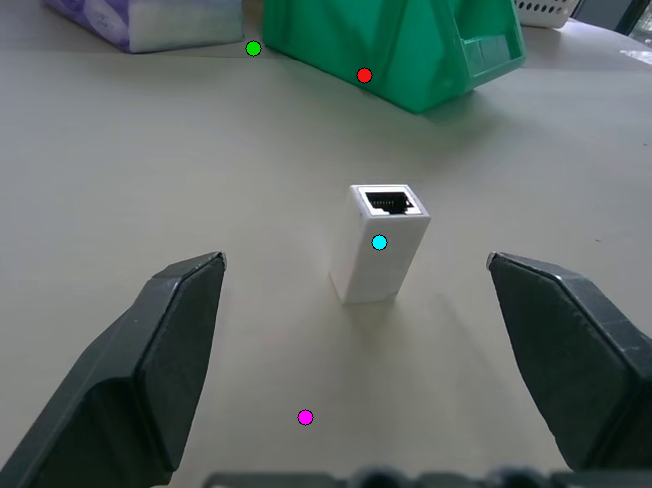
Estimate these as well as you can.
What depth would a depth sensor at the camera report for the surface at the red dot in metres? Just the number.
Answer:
0.263
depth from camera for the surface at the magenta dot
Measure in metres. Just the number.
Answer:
0.098
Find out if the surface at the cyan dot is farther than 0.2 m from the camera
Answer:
no
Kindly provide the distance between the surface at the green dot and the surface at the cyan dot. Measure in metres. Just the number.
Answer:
0.239
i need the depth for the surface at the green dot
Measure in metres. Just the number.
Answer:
0.293
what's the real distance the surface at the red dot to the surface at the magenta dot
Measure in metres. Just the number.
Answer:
0.228
